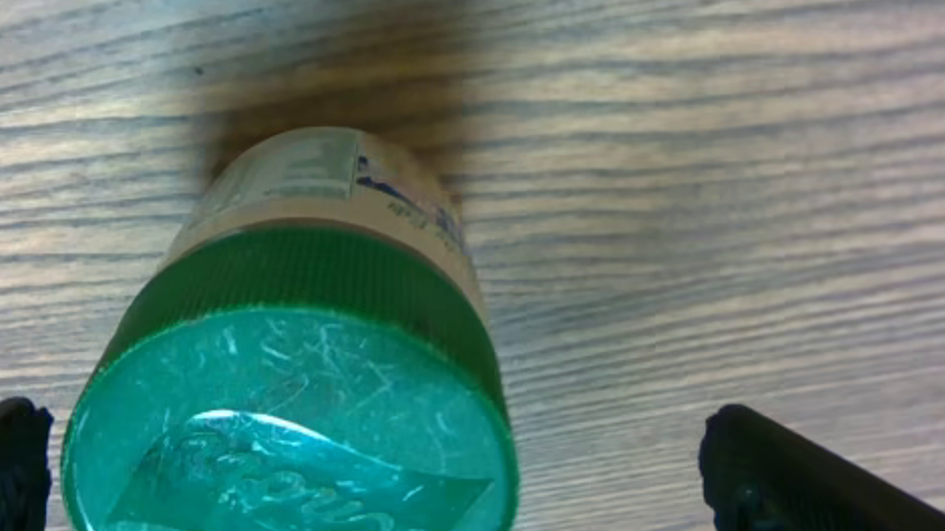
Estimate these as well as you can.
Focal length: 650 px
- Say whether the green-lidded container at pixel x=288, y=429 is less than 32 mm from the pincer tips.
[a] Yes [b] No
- [a]
